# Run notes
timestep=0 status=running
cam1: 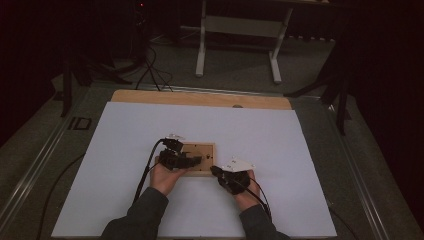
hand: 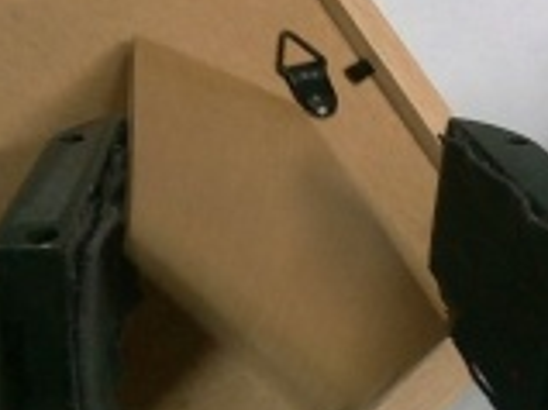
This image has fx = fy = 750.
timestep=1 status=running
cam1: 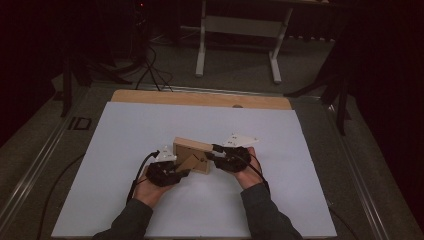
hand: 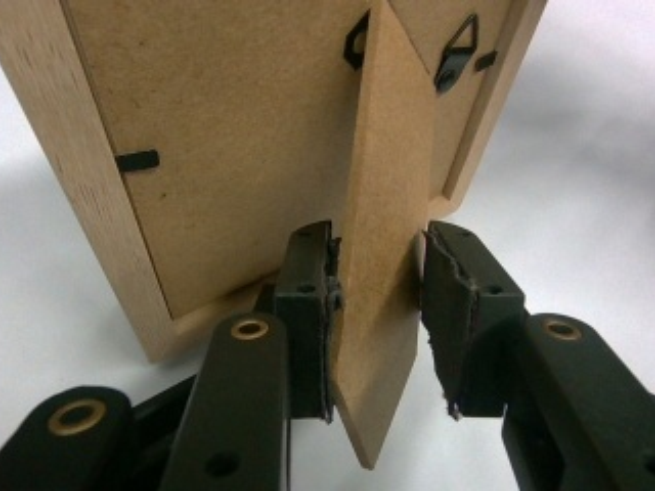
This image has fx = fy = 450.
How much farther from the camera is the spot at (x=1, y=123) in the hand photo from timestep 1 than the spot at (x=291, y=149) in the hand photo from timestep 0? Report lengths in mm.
36 millimetres
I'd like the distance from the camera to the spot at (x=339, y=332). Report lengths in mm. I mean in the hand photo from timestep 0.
~91 millimetres
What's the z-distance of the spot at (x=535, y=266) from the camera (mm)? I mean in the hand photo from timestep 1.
~168 millimetres
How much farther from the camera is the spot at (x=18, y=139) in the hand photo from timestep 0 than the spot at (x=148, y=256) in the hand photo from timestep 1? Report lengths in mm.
25 millimetres
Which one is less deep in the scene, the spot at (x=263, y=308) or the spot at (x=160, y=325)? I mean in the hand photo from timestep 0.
the spot at (x=263, y=308)
